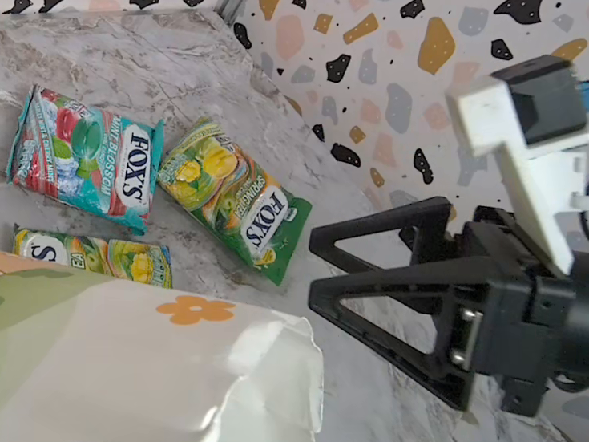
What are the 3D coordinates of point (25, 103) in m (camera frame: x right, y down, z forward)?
(-0.257, -0.106, 0.473)

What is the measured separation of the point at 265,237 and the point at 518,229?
0.959ft

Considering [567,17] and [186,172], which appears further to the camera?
[567,17]

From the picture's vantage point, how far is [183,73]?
696 mm

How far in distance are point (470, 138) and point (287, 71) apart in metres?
0.613

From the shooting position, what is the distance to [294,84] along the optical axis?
86.8 centimetres

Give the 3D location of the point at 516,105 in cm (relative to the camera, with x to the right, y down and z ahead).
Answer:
(9.2, -5.0, 28.9)

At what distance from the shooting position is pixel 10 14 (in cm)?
58.1

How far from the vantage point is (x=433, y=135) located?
78.5cm

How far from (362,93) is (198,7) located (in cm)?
28.1

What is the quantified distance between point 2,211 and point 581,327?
1.283 ft

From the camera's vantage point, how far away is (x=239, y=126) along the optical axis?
27.54 inches

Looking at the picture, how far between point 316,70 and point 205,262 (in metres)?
0.410

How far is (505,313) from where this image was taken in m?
0.286

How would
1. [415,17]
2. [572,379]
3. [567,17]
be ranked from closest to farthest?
[572,379]
[567,17]
[415,17]

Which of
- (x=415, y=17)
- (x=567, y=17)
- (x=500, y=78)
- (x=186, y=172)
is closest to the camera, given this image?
(x=500, y=78)

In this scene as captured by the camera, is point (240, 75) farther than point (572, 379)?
Yes

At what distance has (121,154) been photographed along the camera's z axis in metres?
0.512

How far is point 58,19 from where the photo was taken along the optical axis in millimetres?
609

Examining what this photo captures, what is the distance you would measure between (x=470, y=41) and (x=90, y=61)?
45.1 centimetres

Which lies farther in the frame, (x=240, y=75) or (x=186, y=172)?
(x=240, y=75)

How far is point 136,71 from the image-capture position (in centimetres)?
64.3

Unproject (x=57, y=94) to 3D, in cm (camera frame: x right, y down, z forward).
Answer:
(-23.2, -11.8, 49.6)
